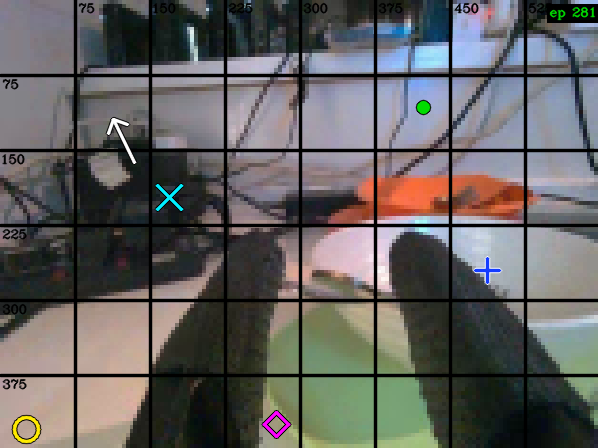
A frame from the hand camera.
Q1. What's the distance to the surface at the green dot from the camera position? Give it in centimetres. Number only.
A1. 55.6

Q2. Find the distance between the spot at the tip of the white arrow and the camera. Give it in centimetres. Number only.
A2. 64.2

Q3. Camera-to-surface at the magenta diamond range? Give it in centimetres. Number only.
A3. 18.1

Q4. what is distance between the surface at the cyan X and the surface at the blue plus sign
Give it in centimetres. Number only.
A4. 36.4

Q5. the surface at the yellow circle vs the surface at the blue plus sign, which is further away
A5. surface at the blue plus sign

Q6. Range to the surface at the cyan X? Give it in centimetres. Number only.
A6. 46.7

